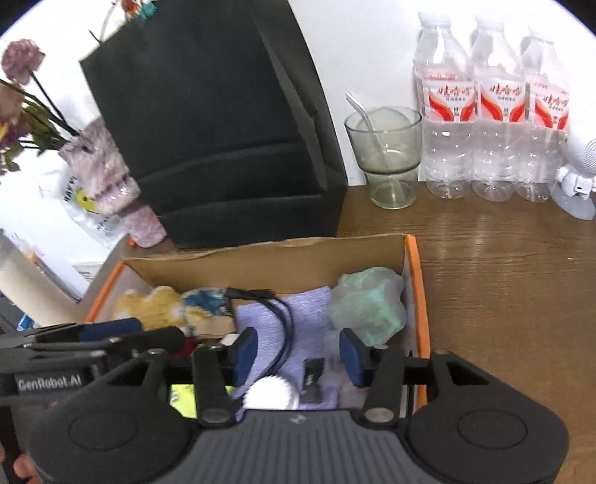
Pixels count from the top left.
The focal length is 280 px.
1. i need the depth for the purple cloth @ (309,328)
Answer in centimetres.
roughly 22.8 cm
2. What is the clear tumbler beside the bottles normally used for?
Holding drinks
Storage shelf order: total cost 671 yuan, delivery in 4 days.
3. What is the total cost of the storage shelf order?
The total cost is 671 yuan.
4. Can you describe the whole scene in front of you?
An open cardboard box with orange edges sits on a brown wooden table, holding a purple cloth, a black cable and other small items. Behind it are a large black bag, a glass and three clear bottles with red and white labels against a white wall. Some dried-looking flowers stand on the left, and black gripper parts fill the foreground.
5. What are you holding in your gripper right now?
Nothing that can be seen
